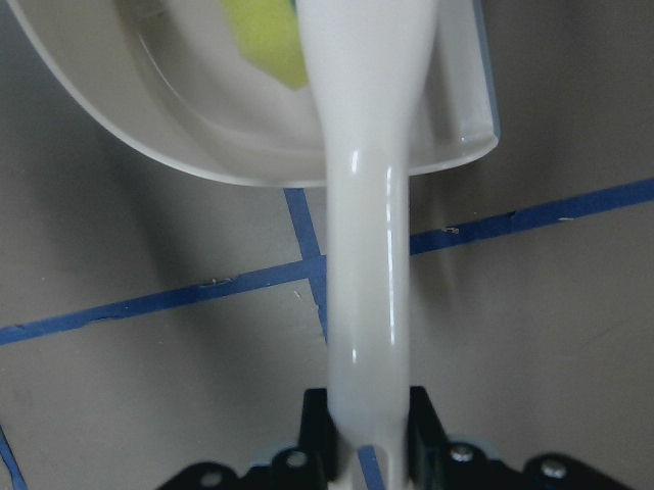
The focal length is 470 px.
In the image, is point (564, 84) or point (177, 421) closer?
point (564, 84)

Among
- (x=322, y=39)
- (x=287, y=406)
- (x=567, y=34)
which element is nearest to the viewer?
(x=322, y=39)

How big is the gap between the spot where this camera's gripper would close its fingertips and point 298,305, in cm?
9.8

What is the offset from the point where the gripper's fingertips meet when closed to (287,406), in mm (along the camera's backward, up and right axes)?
(-106, -32, -35)

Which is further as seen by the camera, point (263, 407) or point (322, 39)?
point (263, 407)

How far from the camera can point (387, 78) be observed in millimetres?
124

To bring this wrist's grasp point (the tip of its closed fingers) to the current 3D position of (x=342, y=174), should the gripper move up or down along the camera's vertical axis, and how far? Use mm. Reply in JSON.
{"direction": "up", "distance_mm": 77}

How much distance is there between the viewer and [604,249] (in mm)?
216

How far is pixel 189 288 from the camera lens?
261 millimetres

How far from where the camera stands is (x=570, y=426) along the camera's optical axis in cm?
23.8

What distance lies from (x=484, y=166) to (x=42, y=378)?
0.942 ft

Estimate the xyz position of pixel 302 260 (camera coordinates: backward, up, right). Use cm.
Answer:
(-24.4, -0.7, -1.3)

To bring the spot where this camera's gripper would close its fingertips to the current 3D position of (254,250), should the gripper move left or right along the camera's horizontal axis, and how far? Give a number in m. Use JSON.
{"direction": "left", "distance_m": 0.051}

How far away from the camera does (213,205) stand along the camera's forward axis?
0.805 feet

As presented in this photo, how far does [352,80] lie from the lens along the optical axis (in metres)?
0.124

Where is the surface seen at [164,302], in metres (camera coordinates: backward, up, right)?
(-0.266, -0.031, -0.092)

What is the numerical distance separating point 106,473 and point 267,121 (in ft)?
0.807

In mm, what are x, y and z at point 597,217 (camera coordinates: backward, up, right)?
(-213, 13, 121)

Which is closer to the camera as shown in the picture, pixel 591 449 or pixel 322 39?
pixel 322 39

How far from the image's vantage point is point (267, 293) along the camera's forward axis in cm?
25.2

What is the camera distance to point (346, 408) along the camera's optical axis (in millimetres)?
132

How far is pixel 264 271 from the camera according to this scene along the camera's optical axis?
9.83 inches

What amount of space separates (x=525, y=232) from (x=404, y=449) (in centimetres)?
12.8

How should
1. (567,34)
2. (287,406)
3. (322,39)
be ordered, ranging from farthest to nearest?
1. (287,406)
2. (567,34)
3. (322,39)

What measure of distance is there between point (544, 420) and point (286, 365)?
13.6 cm

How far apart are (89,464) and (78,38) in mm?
258

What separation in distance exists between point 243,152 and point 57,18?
0.086 m
